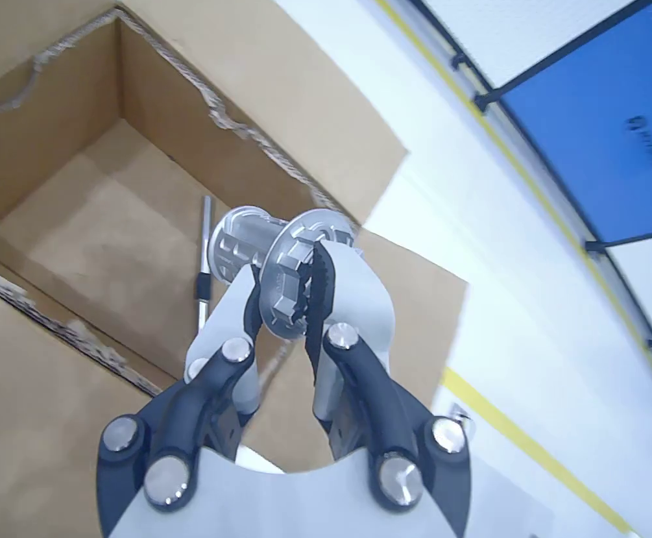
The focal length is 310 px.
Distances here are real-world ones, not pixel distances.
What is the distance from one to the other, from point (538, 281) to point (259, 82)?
2124 mm

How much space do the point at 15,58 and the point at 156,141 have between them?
0.188 metres

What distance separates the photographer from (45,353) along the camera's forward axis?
17.1cm

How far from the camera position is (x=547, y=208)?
85.05 inches

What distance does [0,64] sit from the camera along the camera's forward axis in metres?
0.174

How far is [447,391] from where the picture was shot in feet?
4.544

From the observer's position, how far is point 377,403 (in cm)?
7.6

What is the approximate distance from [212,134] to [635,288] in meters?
3.364

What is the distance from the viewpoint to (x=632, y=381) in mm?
2348

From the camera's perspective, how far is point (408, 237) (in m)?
1.439

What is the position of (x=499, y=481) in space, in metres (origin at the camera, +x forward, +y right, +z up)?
(1.448, 0.770, -0.951)

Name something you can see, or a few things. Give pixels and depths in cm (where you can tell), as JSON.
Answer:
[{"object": "links", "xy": [375, 391], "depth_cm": 7.8}, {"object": "thin rod", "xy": [204, 247]}]

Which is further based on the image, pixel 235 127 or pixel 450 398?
pixel 450 398

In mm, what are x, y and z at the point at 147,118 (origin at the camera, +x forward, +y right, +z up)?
(332, -208, 172)

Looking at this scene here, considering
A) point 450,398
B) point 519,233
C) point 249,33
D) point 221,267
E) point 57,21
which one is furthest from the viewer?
point 519,233

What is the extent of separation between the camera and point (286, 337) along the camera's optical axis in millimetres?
123

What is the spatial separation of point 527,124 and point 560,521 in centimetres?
226.3

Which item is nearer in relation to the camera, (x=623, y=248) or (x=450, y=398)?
(x=450, y=398)
